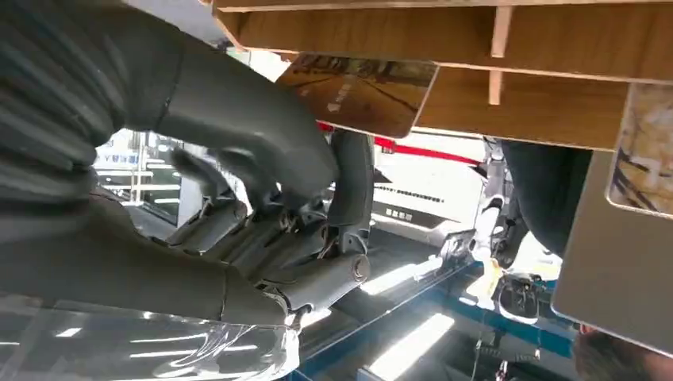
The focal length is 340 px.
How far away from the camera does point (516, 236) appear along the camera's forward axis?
1.896 meters

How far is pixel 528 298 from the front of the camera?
6.457ft

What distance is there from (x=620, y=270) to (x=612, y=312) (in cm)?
2.4

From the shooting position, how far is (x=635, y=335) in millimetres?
184

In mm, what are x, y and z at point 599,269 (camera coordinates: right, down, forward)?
(155, 45, 200)

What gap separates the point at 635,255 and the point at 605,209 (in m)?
0.030

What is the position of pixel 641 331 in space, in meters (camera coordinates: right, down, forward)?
(0.164, 0.074, 0.183)

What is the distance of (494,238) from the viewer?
1918 mm

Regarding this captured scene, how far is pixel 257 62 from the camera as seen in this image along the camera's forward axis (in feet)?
11.507

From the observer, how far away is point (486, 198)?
192.4 centimetres

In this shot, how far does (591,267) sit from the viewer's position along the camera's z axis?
0.663 ft

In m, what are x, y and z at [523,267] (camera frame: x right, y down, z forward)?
(1.012, 0.405, 1.851)

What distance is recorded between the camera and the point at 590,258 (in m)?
0.204

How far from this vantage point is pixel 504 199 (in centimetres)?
187.9
